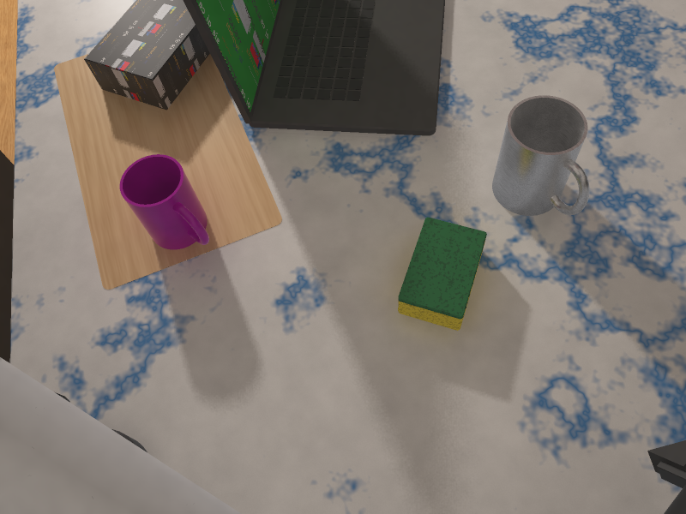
<question>Tell me: the sponge located at column 442, row 273 or the box located at column 149, row 52, which is nearer the camera?</question>
<answer>sponge</answer>
<question>depth check: the mug located at column 538, row 172 beyond the point at column 124, row 57?</question>
<answer>No</answer>
<question>How far is the point at column 398, row 87 from me, looking through this camera? Measure in inches. Number only.</question>
<answer>29.4</answer>
<question>What is the depth value of the point at column 594, row 63? Measure in inches. Number only.</question>
<answer>29.8</answer>
<question>What's the range from the camera to the point at column 187, row 195? Measure in inches. Number only.</question>
<answer>24.4</answer>
<question>Compute the depth of the point at column 436, row 227 in camera coordinates. Measure in inches. Number only.</question>
<answer>24.2</answer>
